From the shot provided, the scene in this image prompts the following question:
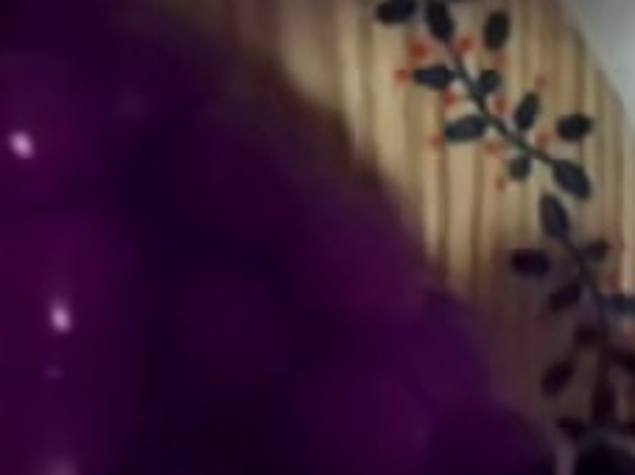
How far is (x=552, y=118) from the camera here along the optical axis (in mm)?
190

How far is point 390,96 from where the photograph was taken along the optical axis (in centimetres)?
18.6

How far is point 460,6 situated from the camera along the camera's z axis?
0.186 metres

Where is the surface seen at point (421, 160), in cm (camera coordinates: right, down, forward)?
(1.8, -1.3, 18.8)

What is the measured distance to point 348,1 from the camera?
183 mm

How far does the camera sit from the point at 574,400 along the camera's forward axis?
19.5cm

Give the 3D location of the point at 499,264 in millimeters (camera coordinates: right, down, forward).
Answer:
(32, 5, 191)

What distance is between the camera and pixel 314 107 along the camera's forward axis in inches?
7.27

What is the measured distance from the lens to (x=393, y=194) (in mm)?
188

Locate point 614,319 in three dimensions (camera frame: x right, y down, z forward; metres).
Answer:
(0.054, 0.015, 0.195)

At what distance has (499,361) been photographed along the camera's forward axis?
0.193 metres

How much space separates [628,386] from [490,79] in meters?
0.063

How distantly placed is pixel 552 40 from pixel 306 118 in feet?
0.152

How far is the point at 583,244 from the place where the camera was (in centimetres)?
19.3
